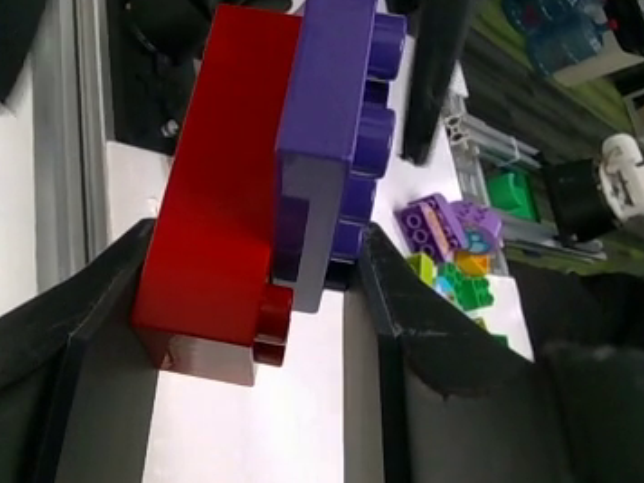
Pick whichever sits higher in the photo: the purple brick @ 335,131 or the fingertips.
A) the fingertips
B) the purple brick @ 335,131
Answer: B)
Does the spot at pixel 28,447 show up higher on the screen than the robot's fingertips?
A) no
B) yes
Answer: A)
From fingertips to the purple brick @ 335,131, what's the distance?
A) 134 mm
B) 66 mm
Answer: B)
